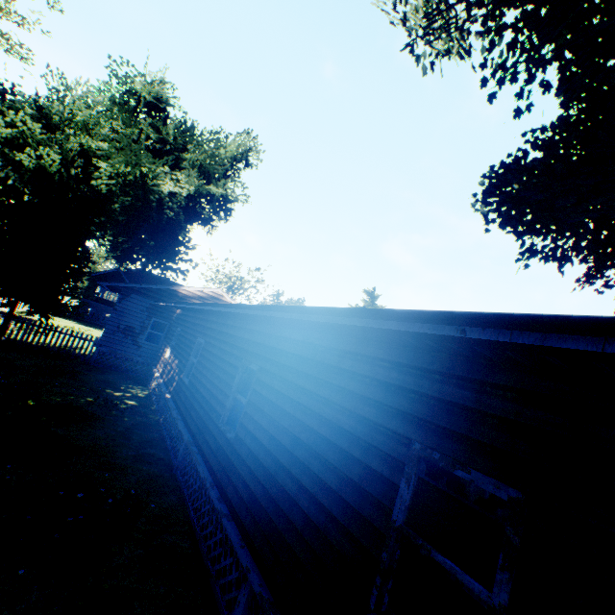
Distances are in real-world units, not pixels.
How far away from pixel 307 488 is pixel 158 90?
1535 inches

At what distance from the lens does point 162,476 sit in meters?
8.05

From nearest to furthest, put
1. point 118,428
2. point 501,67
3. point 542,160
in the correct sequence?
point 118,428 → point 501,67 → point 542,160

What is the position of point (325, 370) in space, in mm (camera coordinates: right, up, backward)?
(270, -955, -4664)

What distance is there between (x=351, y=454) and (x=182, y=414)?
7.73 meters

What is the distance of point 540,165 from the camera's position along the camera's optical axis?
16.7 meters

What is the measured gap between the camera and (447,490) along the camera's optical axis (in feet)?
39.5

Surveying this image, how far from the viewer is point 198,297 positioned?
20.2 meters

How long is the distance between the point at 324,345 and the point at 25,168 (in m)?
33.2

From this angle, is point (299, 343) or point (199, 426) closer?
point (299, 343)

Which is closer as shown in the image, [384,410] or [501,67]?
[384,410]

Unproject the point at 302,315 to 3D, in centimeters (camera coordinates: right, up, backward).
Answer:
(-6, -9, -332)

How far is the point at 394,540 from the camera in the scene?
2914 millimetres

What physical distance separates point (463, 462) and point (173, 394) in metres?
11.1

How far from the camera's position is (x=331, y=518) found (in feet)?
11.7

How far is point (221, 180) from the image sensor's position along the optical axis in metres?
35.3

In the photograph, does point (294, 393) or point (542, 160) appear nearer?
point (294, 393)

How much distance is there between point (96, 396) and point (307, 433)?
11809mm

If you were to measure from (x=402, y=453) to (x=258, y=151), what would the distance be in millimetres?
38903

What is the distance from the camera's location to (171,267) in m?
34.0

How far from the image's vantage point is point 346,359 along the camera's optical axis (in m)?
4.36

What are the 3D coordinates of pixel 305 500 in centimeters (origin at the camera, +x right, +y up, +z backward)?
(-3, -251, -400)

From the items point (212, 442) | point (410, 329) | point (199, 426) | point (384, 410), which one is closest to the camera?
point (410, 329)
